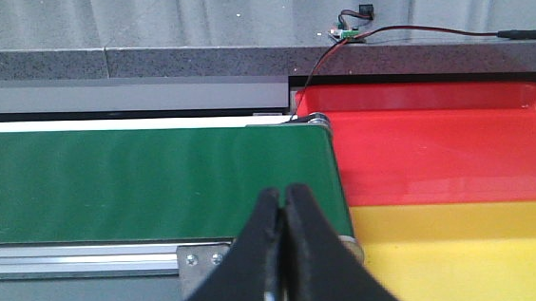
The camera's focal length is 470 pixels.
You point straight at the yellow tray at pixel (498, 268) after moving 6.4 inches right and 7.0 inches down.
The gripper's remaining advance to be level with the green conveyor belt at pixel (107, 186) is 7.9 inches.
Relative to the jaws, the side-to-side position of the green conveyor belt at pixel (107, 186) is 5.1 inches left.
Measured along the approach axis, the fingertips are short of the yellow tray at pixel (498, 268) by 7.6 inches.
